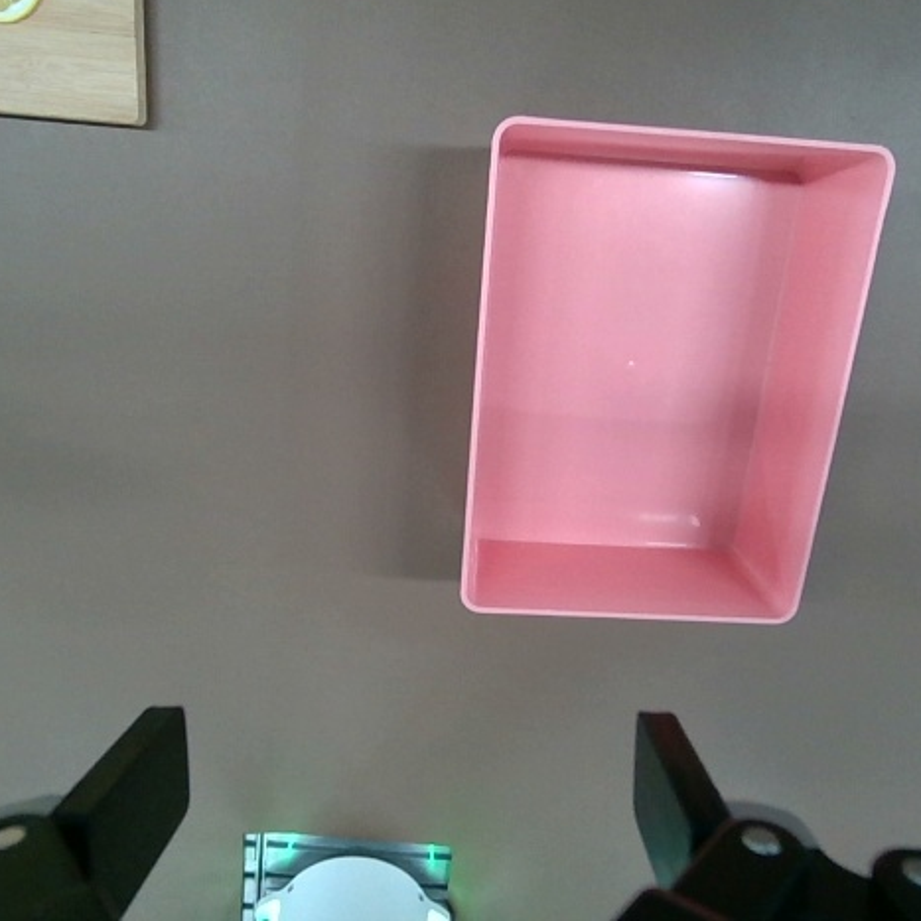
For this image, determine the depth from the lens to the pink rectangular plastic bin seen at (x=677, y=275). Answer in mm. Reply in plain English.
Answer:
Approximately 561 millimetres.
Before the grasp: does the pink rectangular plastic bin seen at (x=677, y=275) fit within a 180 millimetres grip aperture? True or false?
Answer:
false
